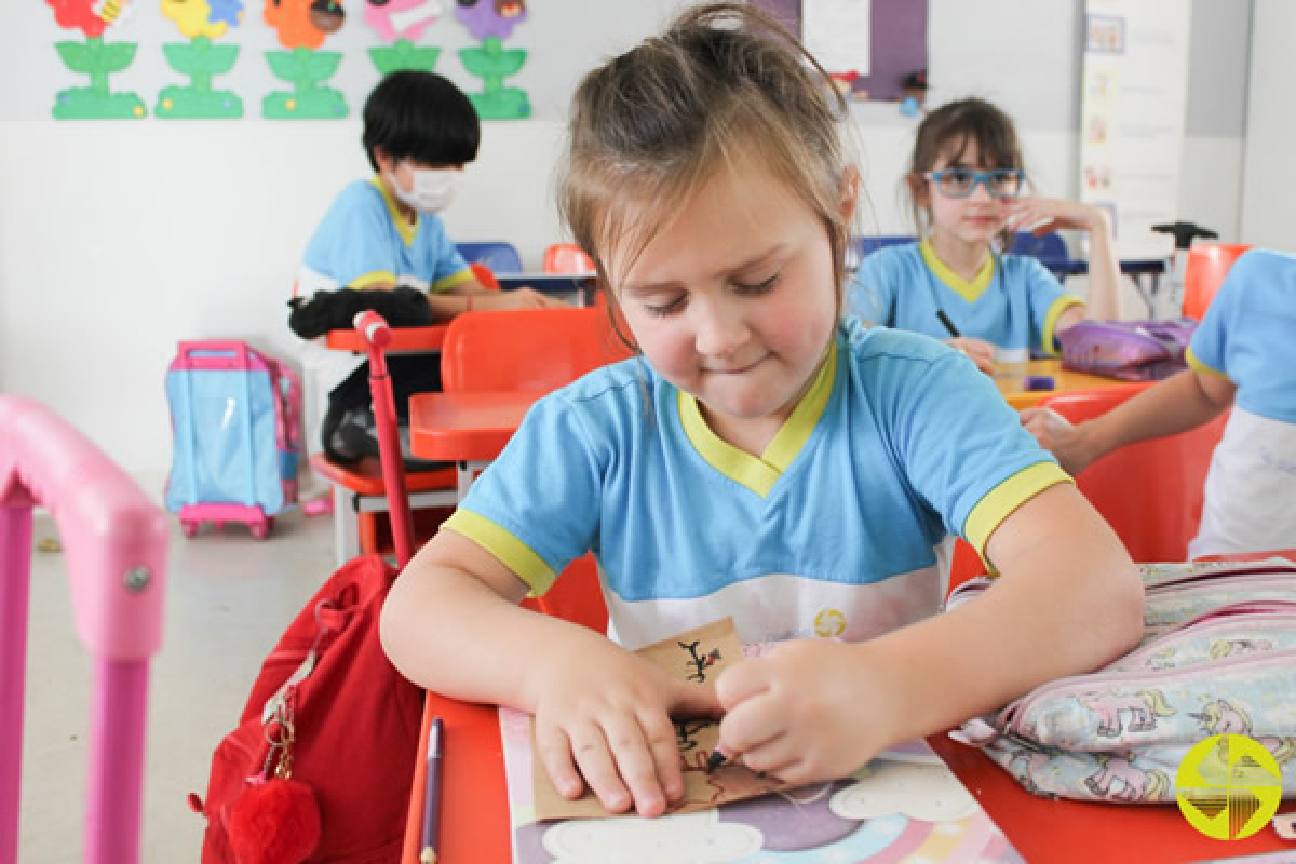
From the lens, the spot at column 623, row 545 is about 1.39 meters away.
Depth-wise, of the blue eyeglasses and the red chair seen at column 536, row 368, the nearer is the red chair.
Between the girl with glasses seen at column 979, row 245 and the spot at column 152, row 223, the one closer to the camera is the girl with glasses seen at column 979, row 245.
In camera coordinates, the spot at column 923, row 439 has a depth of 1.34 meters.
The spot at column 739, row 63 lies at roughly 1.34 meters from the camera.
